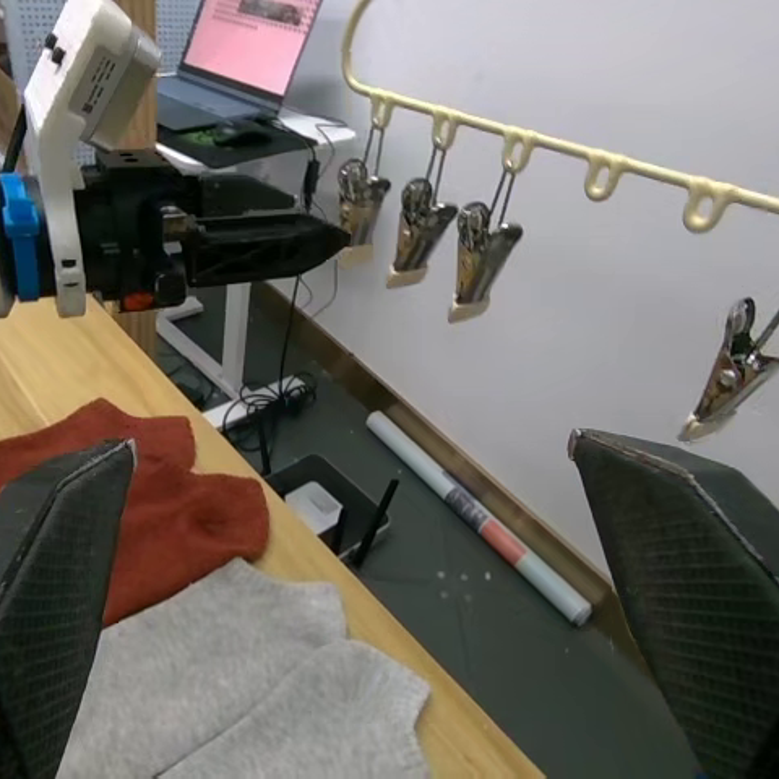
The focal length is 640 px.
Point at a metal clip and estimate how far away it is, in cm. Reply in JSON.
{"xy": [742, 369], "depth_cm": 22.1}
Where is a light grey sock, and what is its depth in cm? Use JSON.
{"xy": [179, 672], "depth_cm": 31.3}
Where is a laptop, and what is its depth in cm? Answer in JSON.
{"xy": [252, 85], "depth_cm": 123.2}
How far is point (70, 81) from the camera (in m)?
0.21
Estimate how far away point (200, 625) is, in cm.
33.4
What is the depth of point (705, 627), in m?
0.07
